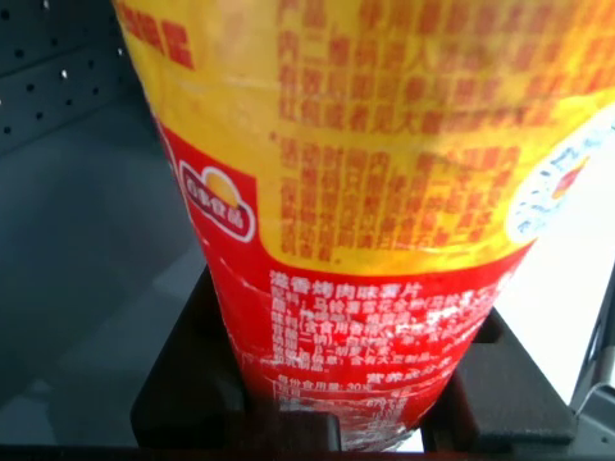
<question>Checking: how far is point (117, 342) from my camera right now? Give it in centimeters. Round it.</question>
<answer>About 22 centimeters</answer>
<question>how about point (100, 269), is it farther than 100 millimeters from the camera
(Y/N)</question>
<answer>Y</answer>
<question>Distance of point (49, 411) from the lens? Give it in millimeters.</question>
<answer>About 189 millimeters</answer>
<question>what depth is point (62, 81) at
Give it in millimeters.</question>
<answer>About 285 millimeters</answer>
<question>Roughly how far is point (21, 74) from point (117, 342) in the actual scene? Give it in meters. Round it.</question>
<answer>About 0.18 meters</answer>
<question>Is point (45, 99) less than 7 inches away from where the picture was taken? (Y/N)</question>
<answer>N</answer>
